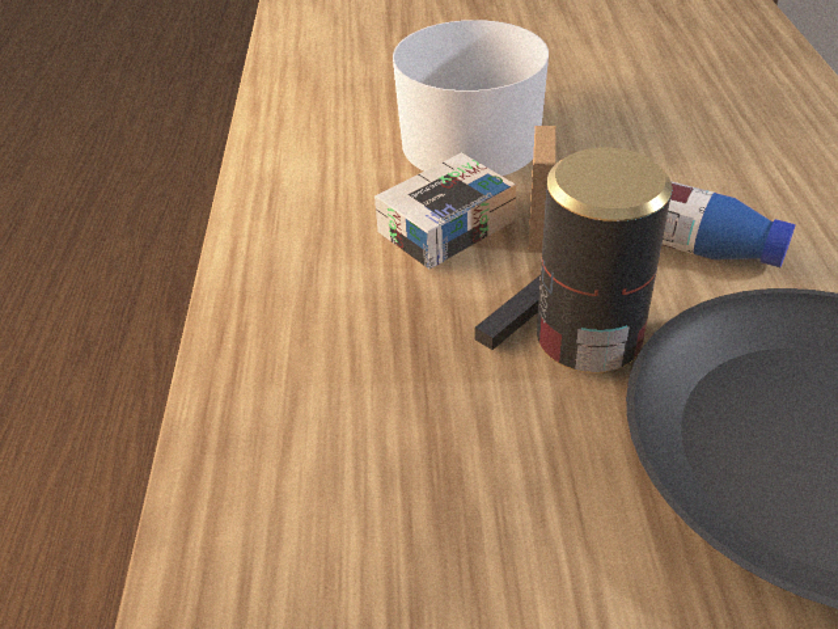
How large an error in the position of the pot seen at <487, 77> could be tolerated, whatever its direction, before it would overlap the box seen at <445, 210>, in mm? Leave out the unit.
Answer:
10
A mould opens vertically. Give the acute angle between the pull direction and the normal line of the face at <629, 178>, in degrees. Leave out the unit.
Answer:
0
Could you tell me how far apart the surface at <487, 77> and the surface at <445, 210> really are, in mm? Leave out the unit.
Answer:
202
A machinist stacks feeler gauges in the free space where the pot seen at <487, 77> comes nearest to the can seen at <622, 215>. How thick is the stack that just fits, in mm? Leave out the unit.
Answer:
155
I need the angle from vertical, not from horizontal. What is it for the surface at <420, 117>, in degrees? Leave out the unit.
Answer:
2
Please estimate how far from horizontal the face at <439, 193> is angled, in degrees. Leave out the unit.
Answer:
0
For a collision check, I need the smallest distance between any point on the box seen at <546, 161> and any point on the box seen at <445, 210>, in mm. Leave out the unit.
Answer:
11
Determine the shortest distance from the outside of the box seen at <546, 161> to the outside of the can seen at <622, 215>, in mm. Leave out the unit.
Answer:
55
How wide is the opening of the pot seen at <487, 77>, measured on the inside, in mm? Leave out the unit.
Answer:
119
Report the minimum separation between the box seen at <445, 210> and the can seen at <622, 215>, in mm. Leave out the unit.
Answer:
87
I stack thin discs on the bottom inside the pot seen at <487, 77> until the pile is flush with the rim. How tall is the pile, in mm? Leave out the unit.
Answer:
77
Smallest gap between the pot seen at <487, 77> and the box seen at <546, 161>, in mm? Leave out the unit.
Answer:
51
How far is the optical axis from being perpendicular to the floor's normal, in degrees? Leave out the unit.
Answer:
43
